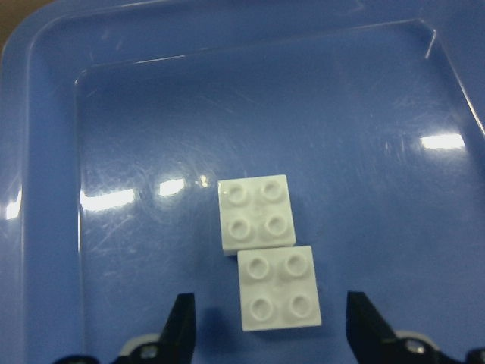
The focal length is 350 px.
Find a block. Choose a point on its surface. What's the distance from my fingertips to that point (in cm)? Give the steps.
Where the fingertips would meet: pixel (270, 311), depth ≈ 16.0 cm
Block: pixel (278, 292), depth ≈ 14.0 cm
Ahead = object depth - fingertip depth = 14.0 - 16.0 = -2.0 cm
Right of the fingertips ≈ 0.2 cm
Down from the fingertips ≈ -1.5 cm
Distance = √(ahead² + right² + down²) = √((-2.0)² + 0.2² + (-1.5)²) = 2.5 cm
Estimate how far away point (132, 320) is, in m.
0.157
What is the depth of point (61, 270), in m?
0.157
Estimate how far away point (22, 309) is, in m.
0.133
